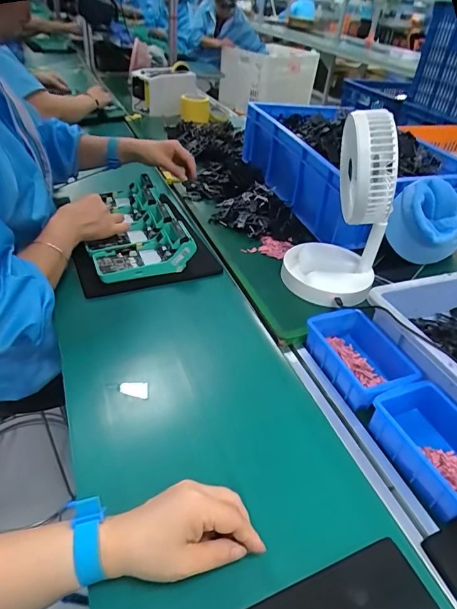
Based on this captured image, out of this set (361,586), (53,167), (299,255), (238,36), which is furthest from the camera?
(238,36)

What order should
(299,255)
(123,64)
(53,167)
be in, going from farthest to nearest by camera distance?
(123,64), (53,167), (299,255)

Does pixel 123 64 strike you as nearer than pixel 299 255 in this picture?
No

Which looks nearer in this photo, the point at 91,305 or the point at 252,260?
the point at 91,305

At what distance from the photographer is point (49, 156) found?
77.0cm

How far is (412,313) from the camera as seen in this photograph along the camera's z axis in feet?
2.14

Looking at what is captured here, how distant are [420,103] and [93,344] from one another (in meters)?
1.51

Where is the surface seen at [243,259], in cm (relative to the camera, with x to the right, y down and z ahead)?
(2.7, -8.2, 73.6)

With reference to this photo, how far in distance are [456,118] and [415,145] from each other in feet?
2.47

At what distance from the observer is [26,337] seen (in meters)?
0.54

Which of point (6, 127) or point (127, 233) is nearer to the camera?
point (6, 127)

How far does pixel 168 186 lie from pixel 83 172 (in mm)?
207

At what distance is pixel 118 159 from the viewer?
0.82 metres

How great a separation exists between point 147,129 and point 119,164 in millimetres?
569

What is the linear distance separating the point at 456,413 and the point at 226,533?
31.3 centimetres

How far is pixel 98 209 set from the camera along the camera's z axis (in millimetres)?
690

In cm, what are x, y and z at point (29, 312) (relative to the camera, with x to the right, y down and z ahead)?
(-24.8, 1.1, 50.1)

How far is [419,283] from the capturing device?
0.62m

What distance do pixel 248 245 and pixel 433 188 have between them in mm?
336

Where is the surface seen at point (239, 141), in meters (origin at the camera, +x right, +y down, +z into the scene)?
(0.030, -0.441, 1.085)

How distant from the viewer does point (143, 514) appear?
1.164 ft

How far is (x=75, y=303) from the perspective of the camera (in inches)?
25.47

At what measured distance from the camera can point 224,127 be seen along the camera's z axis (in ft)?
3.71
